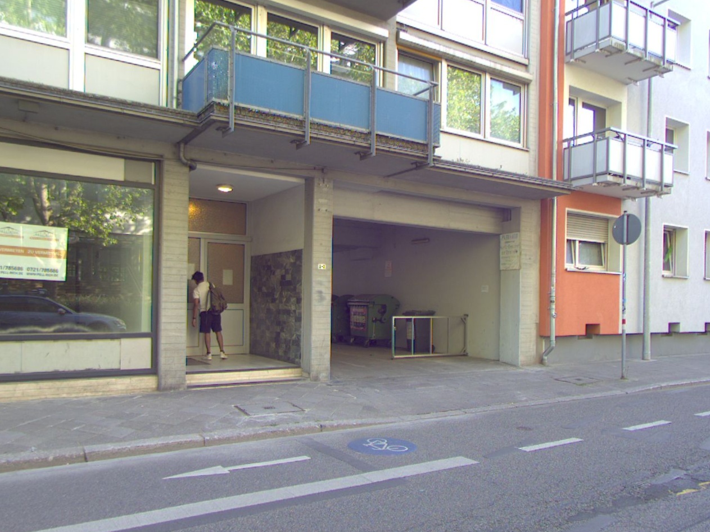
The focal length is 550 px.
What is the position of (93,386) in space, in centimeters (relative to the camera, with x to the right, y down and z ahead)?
(-367, 162, 742)

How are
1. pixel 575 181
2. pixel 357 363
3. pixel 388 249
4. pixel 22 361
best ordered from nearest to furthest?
pixel 22 361, pixel 357 363, pixel 575 181, pixel 388 249

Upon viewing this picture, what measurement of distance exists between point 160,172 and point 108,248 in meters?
3.65

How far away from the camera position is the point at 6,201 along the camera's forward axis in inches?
470

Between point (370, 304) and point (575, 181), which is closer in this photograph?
point (575, 181)

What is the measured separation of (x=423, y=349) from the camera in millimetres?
13161

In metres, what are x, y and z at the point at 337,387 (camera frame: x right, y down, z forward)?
(-0.29, 1.85, 8.71)

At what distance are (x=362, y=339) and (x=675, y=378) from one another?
728 cm

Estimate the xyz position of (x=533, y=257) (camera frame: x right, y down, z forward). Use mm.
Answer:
(3942, -175, 12742)

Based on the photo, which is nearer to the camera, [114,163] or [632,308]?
[114,163]

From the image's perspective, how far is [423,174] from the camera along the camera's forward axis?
34.3 ft

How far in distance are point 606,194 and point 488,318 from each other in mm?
4192

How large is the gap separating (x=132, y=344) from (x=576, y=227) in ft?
35.1

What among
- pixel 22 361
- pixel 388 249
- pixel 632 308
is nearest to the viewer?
pixel 22 361

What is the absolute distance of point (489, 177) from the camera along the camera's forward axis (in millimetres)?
10827

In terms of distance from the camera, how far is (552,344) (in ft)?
43.0

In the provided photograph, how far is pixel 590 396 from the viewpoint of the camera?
9.27m

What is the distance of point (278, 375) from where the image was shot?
9.09 metres

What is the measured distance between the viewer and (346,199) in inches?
416

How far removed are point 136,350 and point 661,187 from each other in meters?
12.0

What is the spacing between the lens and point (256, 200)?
11167 mm

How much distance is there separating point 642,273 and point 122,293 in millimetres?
12387

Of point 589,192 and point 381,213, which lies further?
point 589,192
